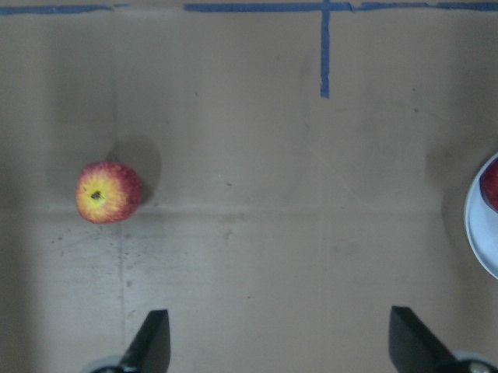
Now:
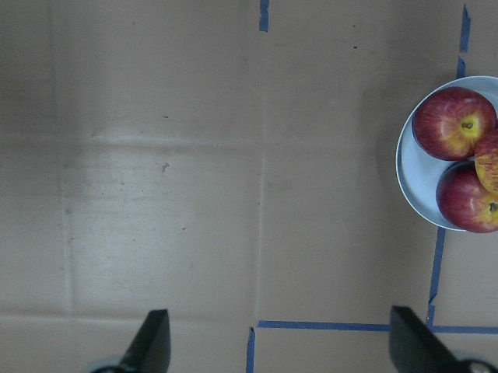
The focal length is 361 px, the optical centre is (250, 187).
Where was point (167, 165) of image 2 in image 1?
[231, 232]
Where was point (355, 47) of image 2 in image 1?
[415, 110]
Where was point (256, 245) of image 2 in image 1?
[323, 312]
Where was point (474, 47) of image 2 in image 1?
out of view
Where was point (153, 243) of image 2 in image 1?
[216, 313]
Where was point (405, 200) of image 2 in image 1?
[475, 259]
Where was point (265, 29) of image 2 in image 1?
[326, 96]
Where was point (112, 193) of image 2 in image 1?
[174, 263]
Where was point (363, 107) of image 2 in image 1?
[427, 168]
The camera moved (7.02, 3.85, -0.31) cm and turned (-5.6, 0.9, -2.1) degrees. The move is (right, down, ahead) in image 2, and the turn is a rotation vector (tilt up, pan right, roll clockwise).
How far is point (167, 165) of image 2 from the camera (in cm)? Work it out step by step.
Match in image 1: (231, 232)
Lens distortion: small
Without the rotation = (231, 232) rotated by (5.6, -0.9, 2.1) degrees = (224, 196)
Shift in x = 224 - 167 = 57 px
Pixels from centre = 224 - 250 = -26 px
Depth = (focal length · move right - pixels from centre · move ahead) / shift = (361 · 7.02 - (-26) · (-0.31)) / 57 = (2534.22 - 8.06) / 57 = 2526.16 / 57 = 44.3 cm
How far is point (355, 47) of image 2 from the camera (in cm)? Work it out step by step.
Match in image 1: (415, 110)
Lens distortion: small
Without the rotation = (415, 110) rotated by (5.6, -0.9, 2.1) degrees = (416, 79)
Shift in x = 416 - 355 = 61 px
Pixels from centre = 416 - 250 = 166 px
Depth = (focal length · move right - pixels from centre · move ahead) / shift = (361 · 7.02 - 166 · (-0.31)) / 61 = (2534.22 - (-51.46)) / 61 = 2585.68 / 61 = 42.4 cm
